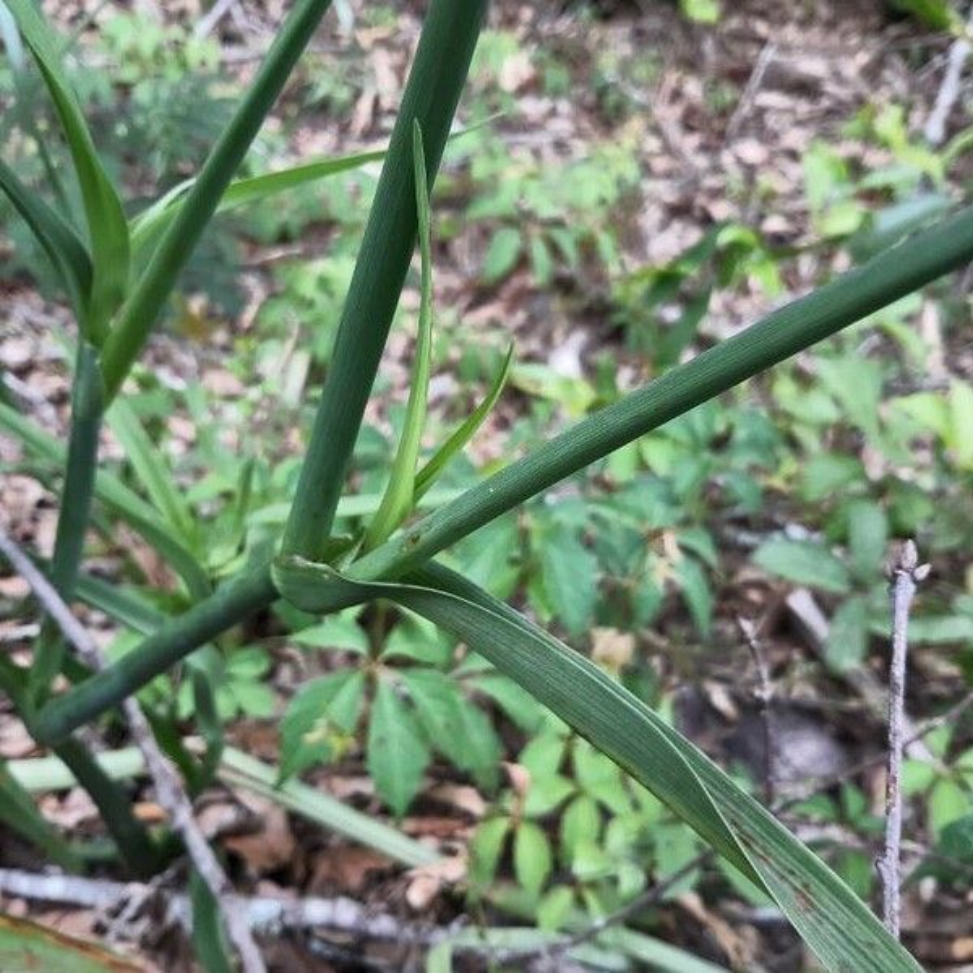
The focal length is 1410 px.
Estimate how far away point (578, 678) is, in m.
0.439
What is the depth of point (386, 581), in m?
0.469
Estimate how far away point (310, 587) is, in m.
0.489
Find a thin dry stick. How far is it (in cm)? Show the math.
Pixel: (897, 735)
Endpoints: (891, 933), (907, 540)
Apparent span = √((907 − 891)² + (933 − 540)²) = 393 px
Physical span ≈ 14.0 cm
Depth = focal length × physical span ÷ apparent span = 1410 × 14.0 ÷ 393 = 50.2 cm
